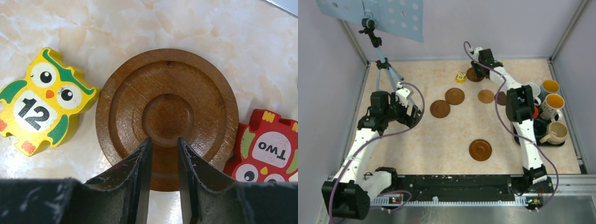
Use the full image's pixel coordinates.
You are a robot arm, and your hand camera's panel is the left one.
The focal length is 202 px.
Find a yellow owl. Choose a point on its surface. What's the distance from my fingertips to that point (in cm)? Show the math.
Where the fingertips would meet: at (164, 141), depth ≈ 14.9 cm
Yellow owl: at (37, 105), depth ≈ 14.2 cm
Forward = object depth - fingertip depth = 14.2 - 14.9 = -0.7 cm
Right of the fingertips ≈ -9.0 cm
Down from the fingertips ≈ -2.6 cm
Distance = sqrt(forward^2 + right^2 + down^2) = sqrt((-0.7)^2 + (-9.0)^2 + (-2.6)^2) = 9.4 cm
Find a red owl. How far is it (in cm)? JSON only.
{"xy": [265, 149], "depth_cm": 15.1}
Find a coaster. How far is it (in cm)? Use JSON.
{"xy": [167, 102], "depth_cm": 15.8}
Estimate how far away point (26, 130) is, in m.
0.14
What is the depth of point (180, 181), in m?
0.13
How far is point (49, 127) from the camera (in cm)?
14.3
